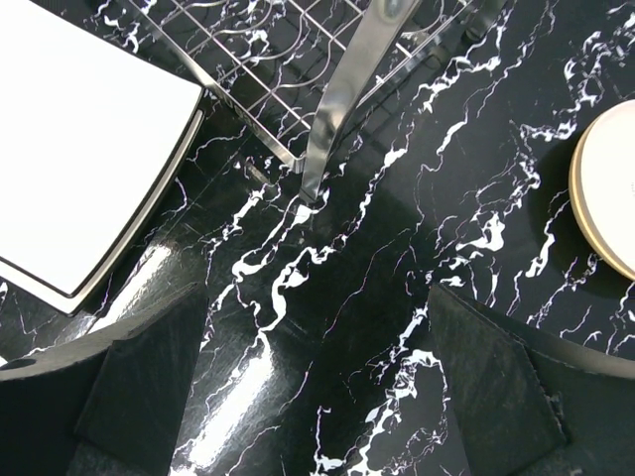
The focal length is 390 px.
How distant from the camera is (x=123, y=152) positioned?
339 mm

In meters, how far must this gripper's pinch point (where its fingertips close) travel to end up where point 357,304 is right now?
0.218

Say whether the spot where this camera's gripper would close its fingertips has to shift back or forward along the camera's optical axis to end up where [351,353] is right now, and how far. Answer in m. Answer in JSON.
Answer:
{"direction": "forward", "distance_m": 0.202}

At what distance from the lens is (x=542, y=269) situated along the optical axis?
38.1 centimetres

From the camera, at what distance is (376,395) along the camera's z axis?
346 millimetres

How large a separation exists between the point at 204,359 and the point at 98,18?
1.191ft

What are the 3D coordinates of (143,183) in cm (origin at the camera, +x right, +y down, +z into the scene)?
(-15.5, -5.1, 33.6)

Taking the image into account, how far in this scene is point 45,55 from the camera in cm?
34.9

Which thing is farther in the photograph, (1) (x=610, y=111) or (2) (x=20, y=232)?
(1) (x=610, y=111)

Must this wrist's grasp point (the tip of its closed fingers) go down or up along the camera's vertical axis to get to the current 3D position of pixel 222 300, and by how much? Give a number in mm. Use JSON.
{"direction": "down", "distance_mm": 34}

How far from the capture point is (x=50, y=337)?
334mm

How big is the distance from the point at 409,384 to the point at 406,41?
0.354 m

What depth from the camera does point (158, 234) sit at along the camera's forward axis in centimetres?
35.9

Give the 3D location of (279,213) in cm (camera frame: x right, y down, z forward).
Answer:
(-4.0, -2.7, 37.2)

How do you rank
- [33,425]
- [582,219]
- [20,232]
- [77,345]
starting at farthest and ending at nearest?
[582,219], [20,232], [77,345], [33,425]

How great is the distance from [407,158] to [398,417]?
24.7 centimetres

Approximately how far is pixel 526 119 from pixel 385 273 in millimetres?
231

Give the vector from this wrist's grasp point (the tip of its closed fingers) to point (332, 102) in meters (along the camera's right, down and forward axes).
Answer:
(0.009, -0.102, 0.079)

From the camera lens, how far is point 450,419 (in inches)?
13.64

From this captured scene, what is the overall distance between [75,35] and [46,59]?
0.035 meters

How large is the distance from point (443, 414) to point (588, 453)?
1.029ft

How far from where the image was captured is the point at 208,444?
1.076 feet

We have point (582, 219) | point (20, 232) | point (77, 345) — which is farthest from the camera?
point (582, 219)

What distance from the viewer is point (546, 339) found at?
0.089m

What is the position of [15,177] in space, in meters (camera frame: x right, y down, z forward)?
(-0.263, -0.056, 0.329)

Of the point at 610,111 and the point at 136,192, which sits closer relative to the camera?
the point at 136,192

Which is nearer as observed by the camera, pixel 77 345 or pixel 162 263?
pixel 77 345
